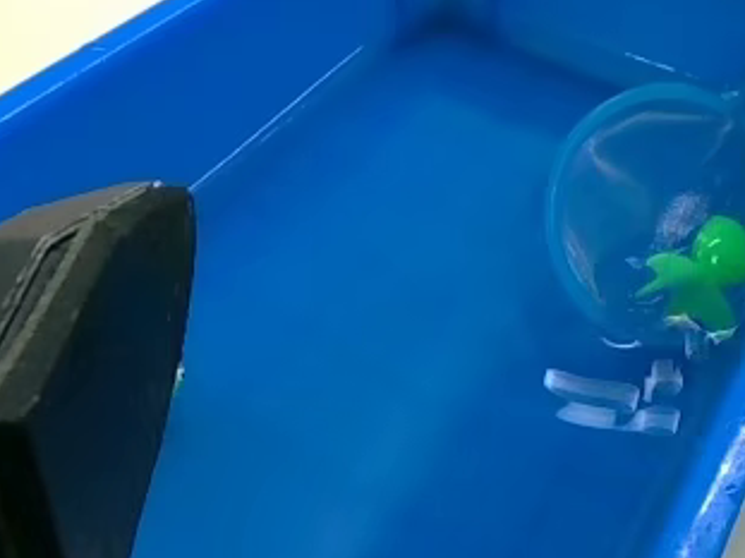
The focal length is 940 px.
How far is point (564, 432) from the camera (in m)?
0.233
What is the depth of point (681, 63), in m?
0.320
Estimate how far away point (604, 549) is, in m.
0.211
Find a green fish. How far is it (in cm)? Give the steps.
Pixel: (717, 262)
Edges: (685, 317), (714, 215)
Size in pixels = sqrt((714 - 685)^2 + (317 - 215)^2) = 106 px
Physical size: about 3.0 cm
Distance = focal length * physical size / size in pixels = 940 * 3.0 / 106 = 26.6 cm
